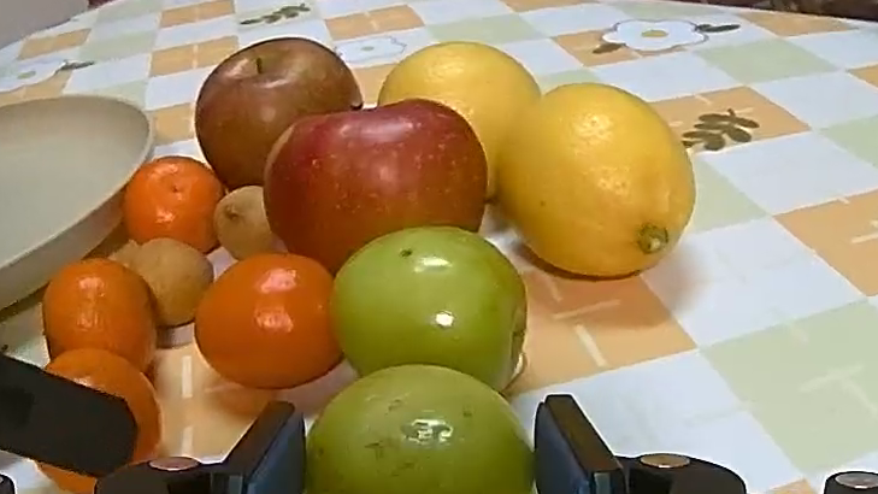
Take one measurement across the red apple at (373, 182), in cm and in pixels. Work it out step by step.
True span ≈ 6.3 cm
Edge pixels: (266, 202), (487, 163)
Span in the image = sqrt((487 - 266)^2 + (202 - 163)^2) = 224 px
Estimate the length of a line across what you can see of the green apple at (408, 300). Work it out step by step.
True span ≈ 4.6 cm
Edge pixels: (334, 292), (525, 313)
Span in the image = sqrt((525 - 334)^2 + (313 - 292)^2) = 192 px
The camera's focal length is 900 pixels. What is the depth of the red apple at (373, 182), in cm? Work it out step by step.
Distance from the camera = focal length * true span / span in the image = 900 * 6.3 / 224 = 25.3 cm
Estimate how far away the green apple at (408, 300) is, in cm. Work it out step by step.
Distance from the camera = focal length * true span / span in the image = 900 * 4.6 / 192 = 21.6 cm
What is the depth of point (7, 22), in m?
1.232
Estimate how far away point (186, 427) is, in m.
0.231
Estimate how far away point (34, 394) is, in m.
0.170
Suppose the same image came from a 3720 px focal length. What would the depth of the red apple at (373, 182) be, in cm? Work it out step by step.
Distance from the camera = focal length * true span / span in the image = 3720 * 6.3 / 224 = 104.6 cm
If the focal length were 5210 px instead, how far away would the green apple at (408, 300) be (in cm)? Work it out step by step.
Distance from the camera = focal length * true span / span in the image = 5210 * 4.6 / 192 = 124.8 cm
